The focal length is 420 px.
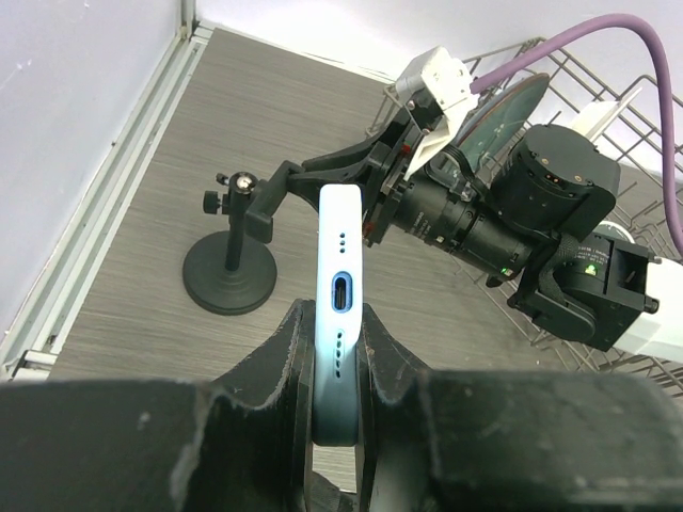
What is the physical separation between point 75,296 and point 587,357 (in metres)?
0.674

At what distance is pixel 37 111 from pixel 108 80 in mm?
161

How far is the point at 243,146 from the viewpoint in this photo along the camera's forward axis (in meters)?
0.627

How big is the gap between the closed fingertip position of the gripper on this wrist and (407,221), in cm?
18.7

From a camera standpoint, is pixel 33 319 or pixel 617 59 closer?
pixel 33 319

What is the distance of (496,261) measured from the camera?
12.12 inches

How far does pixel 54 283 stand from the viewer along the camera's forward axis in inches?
18.98

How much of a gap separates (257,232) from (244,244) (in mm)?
180

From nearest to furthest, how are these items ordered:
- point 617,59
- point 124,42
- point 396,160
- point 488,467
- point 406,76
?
1. point 488,467
2. point 406,76
3. point 396,160
4. point 124,42
5. point 617,59

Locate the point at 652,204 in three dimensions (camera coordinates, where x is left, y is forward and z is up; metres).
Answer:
(-0.652, 0.871, 0.114)

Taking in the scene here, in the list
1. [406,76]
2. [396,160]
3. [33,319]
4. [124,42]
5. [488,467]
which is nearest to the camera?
[488,467]

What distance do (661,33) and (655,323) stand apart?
71.6cm

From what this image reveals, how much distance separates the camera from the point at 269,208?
0.355 meters

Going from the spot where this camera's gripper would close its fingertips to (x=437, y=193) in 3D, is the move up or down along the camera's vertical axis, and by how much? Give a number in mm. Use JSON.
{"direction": "up", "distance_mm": 66}

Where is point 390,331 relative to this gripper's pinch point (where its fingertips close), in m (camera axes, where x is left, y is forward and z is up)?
(-0.065, 0.395, -0.076)

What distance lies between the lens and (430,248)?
633 millimetres

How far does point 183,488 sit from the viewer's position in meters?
0.029

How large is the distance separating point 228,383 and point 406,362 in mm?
37

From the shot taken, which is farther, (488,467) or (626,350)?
(626,350)

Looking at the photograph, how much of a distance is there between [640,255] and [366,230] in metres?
0.200

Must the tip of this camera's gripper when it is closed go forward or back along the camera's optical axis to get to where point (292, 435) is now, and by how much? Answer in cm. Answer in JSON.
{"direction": "back", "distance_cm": 8.4}

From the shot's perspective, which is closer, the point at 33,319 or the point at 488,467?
the point at 488,467

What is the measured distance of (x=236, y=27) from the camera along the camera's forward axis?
0.789 m

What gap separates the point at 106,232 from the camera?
50.8 cm

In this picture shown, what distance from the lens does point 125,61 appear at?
0.593m

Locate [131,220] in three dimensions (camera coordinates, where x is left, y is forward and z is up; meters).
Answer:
(0.261, 0.517, 0.047)

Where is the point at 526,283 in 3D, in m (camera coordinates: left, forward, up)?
(-0.134, 0.304, -0.018)
